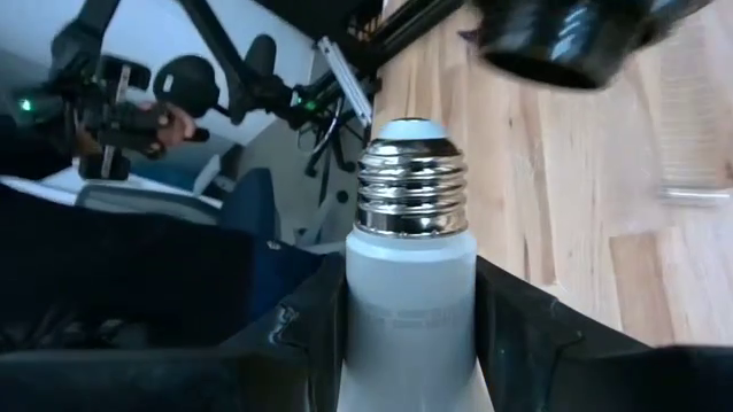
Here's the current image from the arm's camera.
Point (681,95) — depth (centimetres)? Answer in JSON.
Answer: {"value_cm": 27.3}
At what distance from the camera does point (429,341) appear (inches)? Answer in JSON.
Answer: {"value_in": 3.2}
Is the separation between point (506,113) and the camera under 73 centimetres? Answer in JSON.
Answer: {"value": true}
